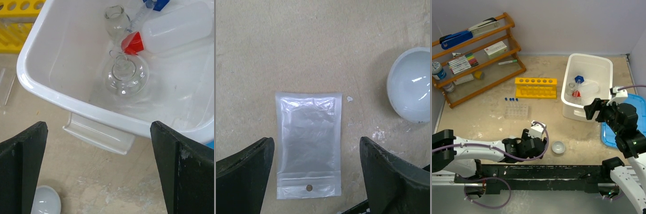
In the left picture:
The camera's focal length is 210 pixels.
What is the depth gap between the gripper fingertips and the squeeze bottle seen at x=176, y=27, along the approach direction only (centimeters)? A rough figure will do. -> 23
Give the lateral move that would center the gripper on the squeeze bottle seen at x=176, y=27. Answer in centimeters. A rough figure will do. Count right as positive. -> 13
